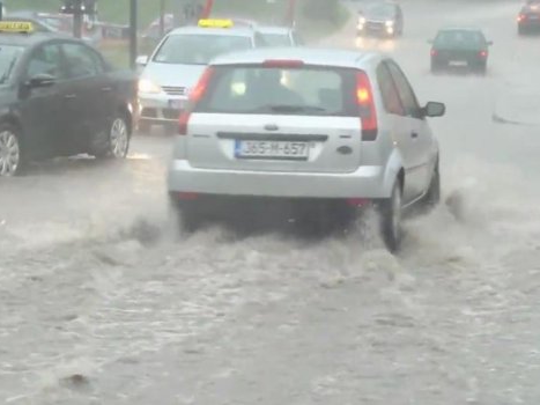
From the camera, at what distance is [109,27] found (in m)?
61.9

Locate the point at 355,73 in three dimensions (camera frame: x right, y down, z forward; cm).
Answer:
(61, -92, 1153)

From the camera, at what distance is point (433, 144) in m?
13.7

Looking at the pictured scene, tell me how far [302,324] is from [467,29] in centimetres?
4330

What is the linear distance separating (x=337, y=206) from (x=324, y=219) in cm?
17

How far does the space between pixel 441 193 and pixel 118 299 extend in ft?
20.8

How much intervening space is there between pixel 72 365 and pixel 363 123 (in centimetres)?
393

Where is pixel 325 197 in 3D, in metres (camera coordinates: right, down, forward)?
(0.39, -0.04, 11.26)

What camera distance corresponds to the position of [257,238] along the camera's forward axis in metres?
11.9

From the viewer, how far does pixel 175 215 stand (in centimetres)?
1188

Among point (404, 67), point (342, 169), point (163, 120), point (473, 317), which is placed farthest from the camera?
point (404, 67)

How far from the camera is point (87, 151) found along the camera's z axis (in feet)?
60.5

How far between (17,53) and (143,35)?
39832 mm

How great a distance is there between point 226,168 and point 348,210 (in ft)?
2.99

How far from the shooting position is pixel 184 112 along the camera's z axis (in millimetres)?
11675

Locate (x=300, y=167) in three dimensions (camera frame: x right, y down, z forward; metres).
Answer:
(0.21, -0.25, 11.26)

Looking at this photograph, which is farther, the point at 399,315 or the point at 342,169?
the point at 342,169

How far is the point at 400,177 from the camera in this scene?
1190 centimetres

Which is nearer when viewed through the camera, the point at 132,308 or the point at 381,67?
the point at 132,308

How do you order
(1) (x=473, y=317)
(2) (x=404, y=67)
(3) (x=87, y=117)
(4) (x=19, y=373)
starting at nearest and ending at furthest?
(4) (x=19, y=373) < (1) (x=473, y=317) < (3) (x=87, y=117) < (2) (x=404, y=67)

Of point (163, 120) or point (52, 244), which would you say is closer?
point (52, 244)

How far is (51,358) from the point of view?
812 centimetres

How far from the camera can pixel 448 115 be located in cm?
3065
